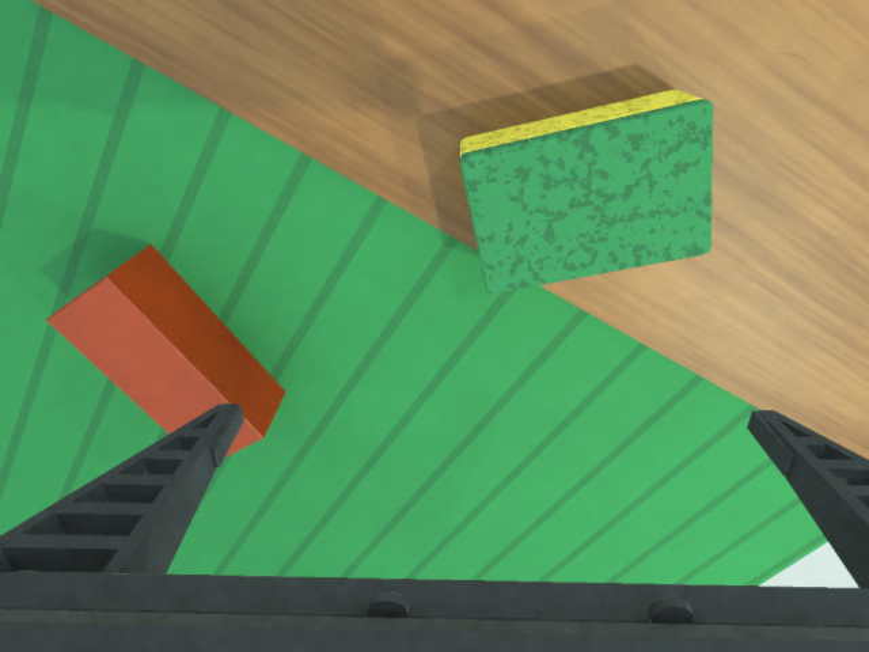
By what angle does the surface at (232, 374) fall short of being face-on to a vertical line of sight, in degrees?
90 degrees
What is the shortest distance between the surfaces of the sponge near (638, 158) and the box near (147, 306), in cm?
14 cm
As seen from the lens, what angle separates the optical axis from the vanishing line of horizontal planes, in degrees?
60 degrees
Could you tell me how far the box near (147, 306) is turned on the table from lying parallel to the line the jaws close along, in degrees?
58 degrees
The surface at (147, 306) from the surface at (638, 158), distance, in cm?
23 cm
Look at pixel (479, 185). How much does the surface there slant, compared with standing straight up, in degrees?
90 degrees
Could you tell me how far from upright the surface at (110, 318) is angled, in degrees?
90 degrees
